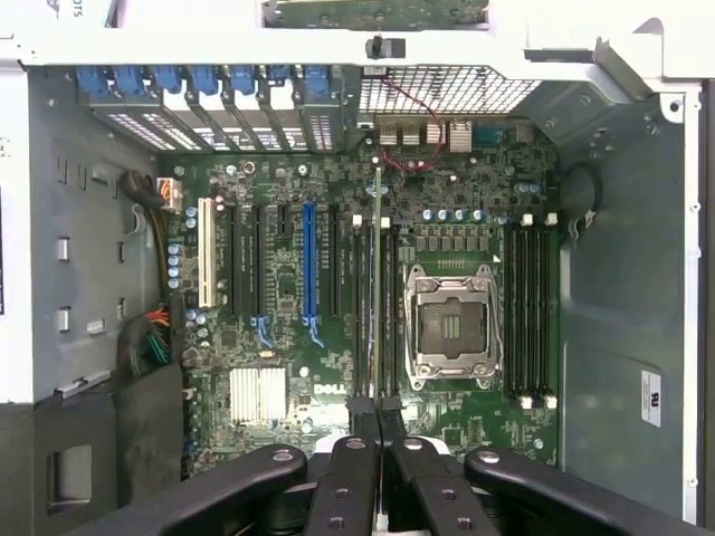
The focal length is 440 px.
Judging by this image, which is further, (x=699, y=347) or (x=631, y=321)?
(x=631, y=321)

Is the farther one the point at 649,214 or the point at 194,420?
the point at 194,420

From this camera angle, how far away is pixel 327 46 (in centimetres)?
20.9

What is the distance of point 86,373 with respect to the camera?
25.6 centimetres

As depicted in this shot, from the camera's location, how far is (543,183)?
36.5 centimetres

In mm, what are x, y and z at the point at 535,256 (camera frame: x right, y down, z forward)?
(148, -14, 363)

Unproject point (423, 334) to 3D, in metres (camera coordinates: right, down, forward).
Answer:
(0.055, 0.050, 0.360)

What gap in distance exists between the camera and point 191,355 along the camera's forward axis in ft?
1.16

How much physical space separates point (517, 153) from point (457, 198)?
0.06 metres

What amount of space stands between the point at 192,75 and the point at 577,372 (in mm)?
337

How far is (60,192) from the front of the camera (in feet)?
0.77

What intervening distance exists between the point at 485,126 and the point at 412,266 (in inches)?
4.90

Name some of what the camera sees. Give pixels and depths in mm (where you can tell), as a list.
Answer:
- ram (378, 280)
- empty processor socket (453, 325): 361 mm
- motherboard (278, 334): 360 mm

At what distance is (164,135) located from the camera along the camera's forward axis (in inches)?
12.12

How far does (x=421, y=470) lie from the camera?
95 mm

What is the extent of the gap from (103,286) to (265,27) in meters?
0.22

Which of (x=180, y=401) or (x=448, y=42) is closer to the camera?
(x=448, y=42)

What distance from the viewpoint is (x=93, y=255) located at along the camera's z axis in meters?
0.27
